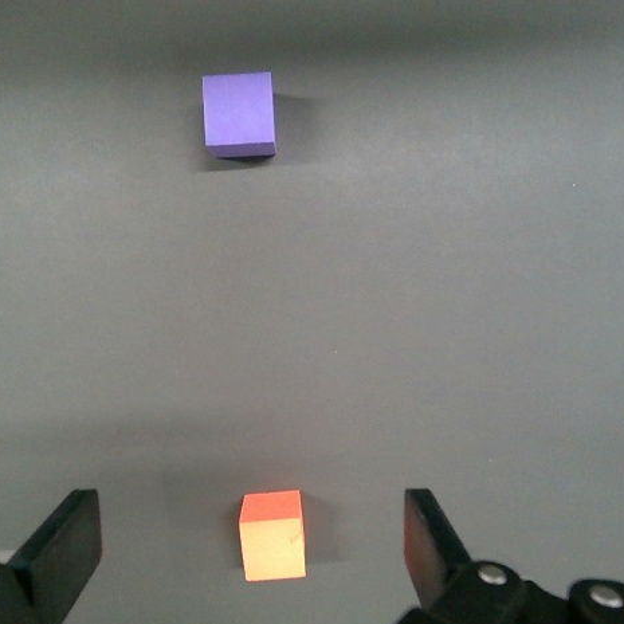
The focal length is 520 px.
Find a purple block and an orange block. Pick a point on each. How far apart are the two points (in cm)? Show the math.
Purple block: at (239, 113), depth ~ 46.3 cm
Orange block: at (273, 536), depth ~ 50.9 cm
Gap in the image plane ~ 39.8 cm
Depth gap = 50.9 - 46.3 = 4.6 cm
Straight-line distance = sqrt(gap in the image plane**2 + depth gap**2) = sqrt(39.8**2 + 4.6**2) = 40.1 cm
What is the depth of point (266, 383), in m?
0.55
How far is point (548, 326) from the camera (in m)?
0.54
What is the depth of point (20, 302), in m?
0.55
